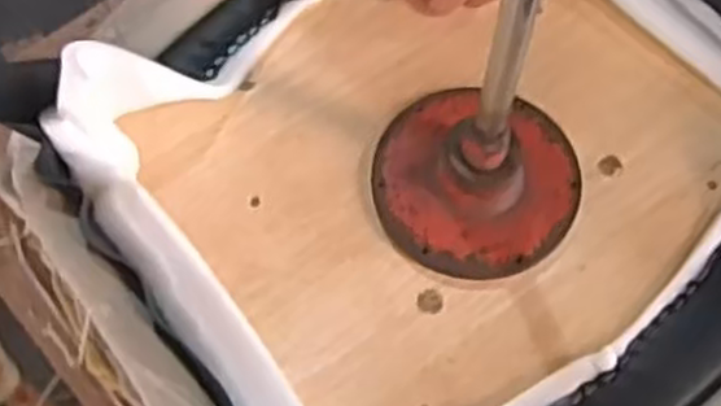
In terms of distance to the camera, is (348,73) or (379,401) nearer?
(379,401)

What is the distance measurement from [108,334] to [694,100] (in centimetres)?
45.4

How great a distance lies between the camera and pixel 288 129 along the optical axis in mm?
722

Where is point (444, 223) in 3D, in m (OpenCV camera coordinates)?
(0.059, 0.015, 0.678)

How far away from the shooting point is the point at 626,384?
63.4 cm

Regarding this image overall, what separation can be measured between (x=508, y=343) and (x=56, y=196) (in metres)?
0.32

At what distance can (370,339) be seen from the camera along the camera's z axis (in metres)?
0.66

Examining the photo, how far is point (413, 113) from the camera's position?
28.39 inches

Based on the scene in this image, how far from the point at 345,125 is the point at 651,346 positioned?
0.878 ft

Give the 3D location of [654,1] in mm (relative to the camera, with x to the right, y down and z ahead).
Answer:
(226, -154, 754)

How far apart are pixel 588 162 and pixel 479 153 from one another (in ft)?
0.35

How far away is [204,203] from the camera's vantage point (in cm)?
69.3

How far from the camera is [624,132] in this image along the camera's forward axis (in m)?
0.73

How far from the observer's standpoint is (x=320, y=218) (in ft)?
2.27

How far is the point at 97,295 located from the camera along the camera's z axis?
2.113 ft

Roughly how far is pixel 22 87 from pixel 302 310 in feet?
0.77

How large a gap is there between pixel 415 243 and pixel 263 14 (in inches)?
8.74

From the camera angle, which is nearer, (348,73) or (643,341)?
(643,341)

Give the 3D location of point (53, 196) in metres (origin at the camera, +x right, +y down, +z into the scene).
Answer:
(-0.208, -0.004, 0.677)

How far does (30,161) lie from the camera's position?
27.15 inches
